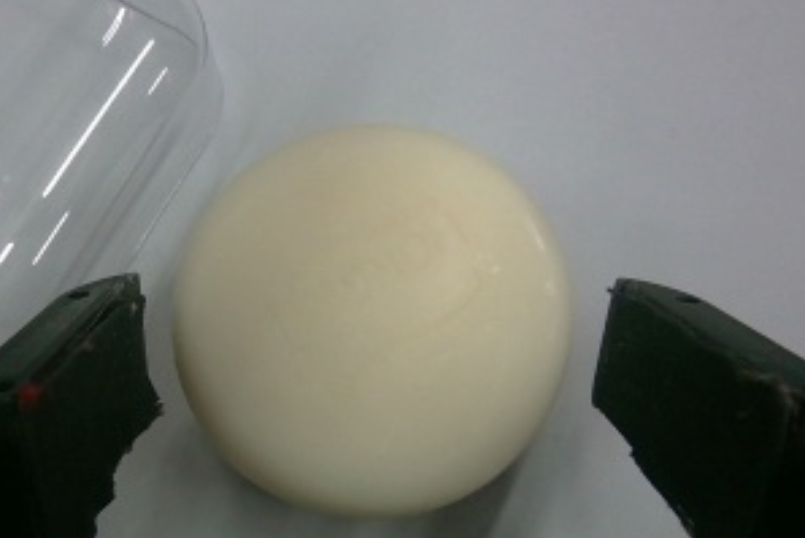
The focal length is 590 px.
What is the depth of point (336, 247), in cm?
9.2
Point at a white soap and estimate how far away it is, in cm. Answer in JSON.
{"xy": [371, 290], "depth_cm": 9.0}
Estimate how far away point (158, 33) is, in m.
0.139
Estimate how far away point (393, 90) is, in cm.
13.7
